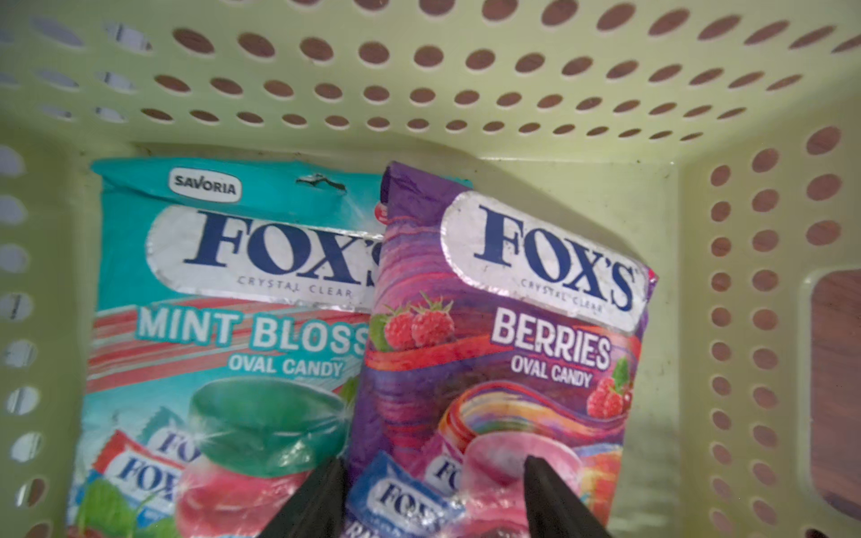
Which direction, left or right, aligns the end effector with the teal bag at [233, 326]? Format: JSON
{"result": "left"}
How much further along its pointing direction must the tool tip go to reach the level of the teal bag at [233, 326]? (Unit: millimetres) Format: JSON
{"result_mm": 21}
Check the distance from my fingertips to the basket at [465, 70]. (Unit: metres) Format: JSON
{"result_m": 0.109}
